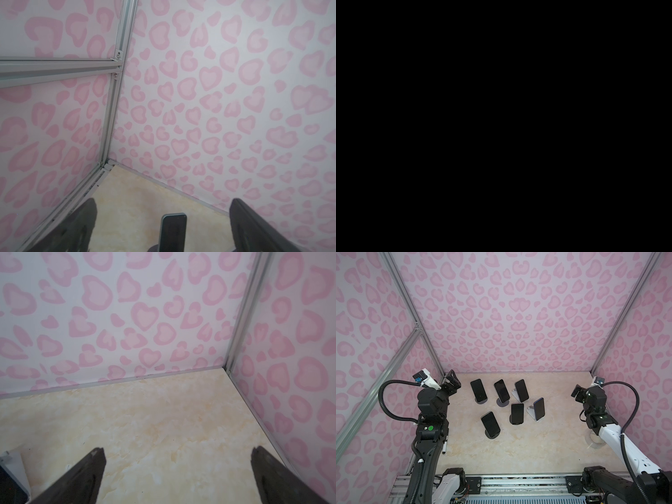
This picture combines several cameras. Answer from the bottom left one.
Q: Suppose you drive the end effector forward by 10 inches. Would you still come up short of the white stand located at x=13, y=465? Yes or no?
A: No
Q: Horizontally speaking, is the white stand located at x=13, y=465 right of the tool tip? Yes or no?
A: No
